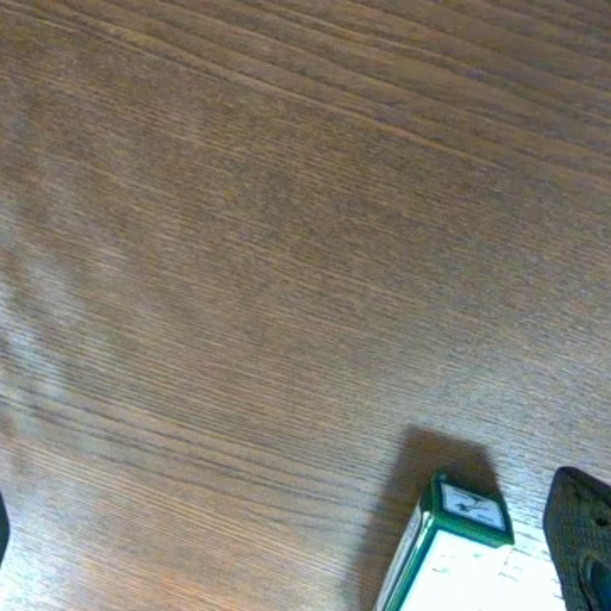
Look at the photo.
Before grasping, in my camera's picture, do I need to go up or down to point straight at the small green carton at (457, 540)? Tell me briefly.

Go down to aim at the small green carton at (457, 540).

The small green carton at (457, 540), left or right of the fingertips, and how much? A rough figure will do. Tell me briefly.

Probably 7 centimetres to the right.

Would the small green carton at (457, 540) remain out ahead of the end effector after it moves 9 centimetres forward? (Y/N)

N.

